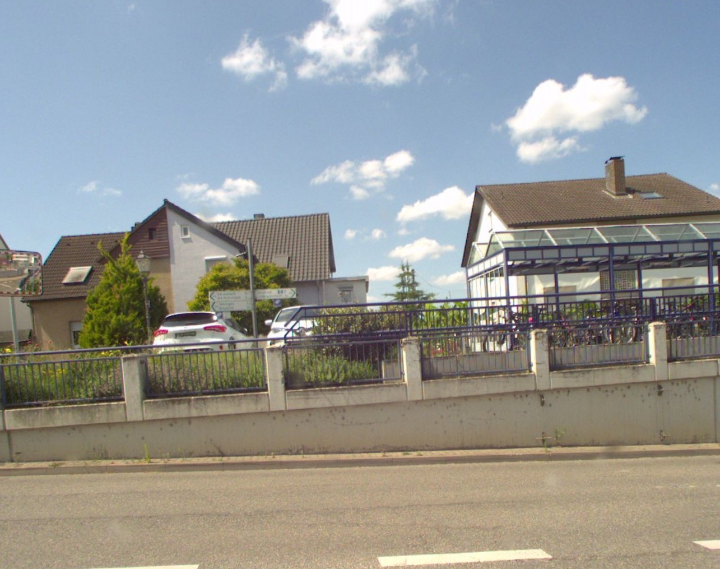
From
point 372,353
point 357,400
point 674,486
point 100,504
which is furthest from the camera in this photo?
point 372,353

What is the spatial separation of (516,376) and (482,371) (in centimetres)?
66

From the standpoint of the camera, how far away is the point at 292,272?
30.4 meters

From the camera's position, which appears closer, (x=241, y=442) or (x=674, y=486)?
(x=674, y=486)

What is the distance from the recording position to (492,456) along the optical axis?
9.73 metres

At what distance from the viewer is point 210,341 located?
12.4 metres

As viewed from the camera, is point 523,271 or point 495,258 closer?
point 495,258

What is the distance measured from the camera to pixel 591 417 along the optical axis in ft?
34.9

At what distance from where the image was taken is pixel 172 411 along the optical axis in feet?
31.6

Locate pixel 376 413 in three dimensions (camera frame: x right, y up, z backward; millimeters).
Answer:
(304, -2415, -10046)

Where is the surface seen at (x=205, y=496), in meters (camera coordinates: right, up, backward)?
(-2.09, -2.82, -6.98)

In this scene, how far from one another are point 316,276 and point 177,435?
2063 cm

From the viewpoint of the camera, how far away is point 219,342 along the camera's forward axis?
406 inches

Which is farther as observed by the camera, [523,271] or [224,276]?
[224,276]

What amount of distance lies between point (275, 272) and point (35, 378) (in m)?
16.0

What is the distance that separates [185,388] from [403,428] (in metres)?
4.16

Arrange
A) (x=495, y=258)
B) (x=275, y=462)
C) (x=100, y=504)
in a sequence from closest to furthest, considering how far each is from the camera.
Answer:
(x=100, y=504)
(x=275, y=462)
(x=495, y=258)

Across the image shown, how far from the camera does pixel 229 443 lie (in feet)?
32.0

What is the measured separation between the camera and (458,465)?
9376 millimetres

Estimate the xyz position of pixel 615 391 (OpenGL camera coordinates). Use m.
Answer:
(5.17, -2.13, -10.78)

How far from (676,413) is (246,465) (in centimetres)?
870

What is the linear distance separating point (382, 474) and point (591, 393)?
4.89 m

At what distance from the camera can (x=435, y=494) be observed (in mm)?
6925
